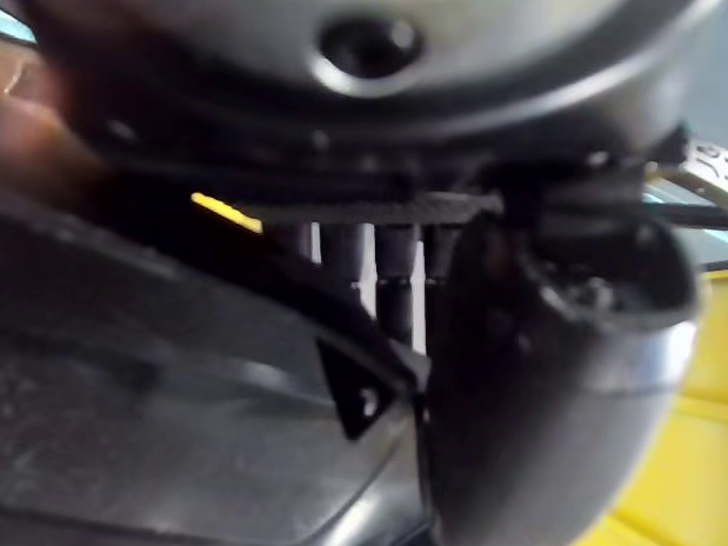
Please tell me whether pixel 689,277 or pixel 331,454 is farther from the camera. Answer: It would be pixel 331,454.
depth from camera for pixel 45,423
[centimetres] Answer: That's 6.5 centimeters.
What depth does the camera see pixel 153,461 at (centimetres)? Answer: It's about 7.3 centimeters away.
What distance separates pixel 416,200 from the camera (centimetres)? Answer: 6.5 centimeters from the camera.
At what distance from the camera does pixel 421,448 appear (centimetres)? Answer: Roughly 7.5 centimeters.
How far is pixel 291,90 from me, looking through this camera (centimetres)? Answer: It's 4.8 centimeters away.
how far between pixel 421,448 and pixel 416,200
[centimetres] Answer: Somewhere around 5.3 centimeters.
